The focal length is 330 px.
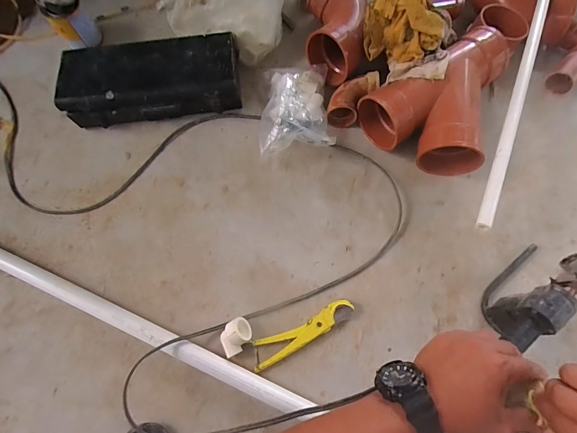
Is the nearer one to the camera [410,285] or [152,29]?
[410,285]

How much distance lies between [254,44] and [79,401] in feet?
2.556

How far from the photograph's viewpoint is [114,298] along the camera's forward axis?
0.627m

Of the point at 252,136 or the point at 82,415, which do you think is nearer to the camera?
the point at 82,415

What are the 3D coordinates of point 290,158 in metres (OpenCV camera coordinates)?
(0.005, -0.125, 0.704)

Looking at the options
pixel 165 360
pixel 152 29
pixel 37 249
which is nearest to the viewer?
pixel 165 360

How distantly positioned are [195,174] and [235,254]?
0.656ft

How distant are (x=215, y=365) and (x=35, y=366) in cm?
33.1

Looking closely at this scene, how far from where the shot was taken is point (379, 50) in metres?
0.690

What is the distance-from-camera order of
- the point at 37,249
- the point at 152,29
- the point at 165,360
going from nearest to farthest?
the point at 165,360 → the point at 37,249 → the point at 152,29

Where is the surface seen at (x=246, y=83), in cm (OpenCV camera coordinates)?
(-10.2, -32.0, 79.1)

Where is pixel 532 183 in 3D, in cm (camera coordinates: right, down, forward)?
(50.9, -6.9, 68.5)

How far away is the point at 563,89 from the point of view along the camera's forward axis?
2.365 ft

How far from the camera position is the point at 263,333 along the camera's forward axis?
59.2 centimetres

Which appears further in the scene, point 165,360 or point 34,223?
point 34,223

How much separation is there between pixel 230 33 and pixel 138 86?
9.12 inches

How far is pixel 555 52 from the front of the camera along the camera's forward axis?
0.760 meters

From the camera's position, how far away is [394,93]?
63.7 cm

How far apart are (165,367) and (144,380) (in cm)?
4.2

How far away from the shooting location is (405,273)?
2.043ft

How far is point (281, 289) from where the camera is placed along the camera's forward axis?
615mm

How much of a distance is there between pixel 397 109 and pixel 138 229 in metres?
0.563

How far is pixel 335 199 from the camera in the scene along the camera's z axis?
0.677m
